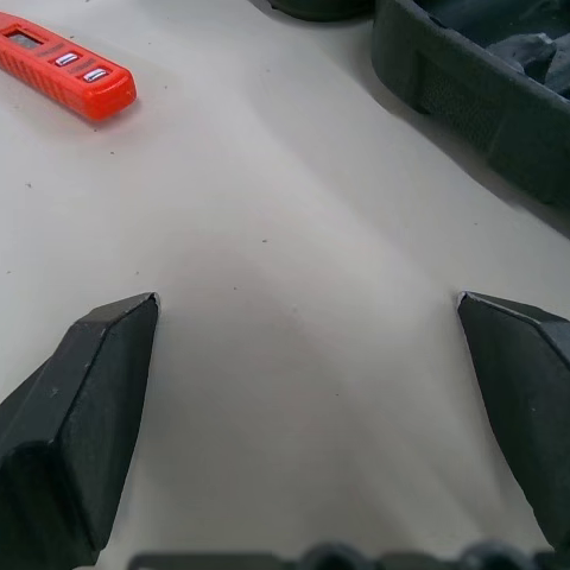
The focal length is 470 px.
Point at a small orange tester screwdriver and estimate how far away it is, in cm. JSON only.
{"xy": [96, 88], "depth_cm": 13.0}
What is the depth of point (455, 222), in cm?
11.5
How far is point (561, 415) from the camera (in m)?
0.068
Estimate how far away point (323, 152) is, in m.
0.131
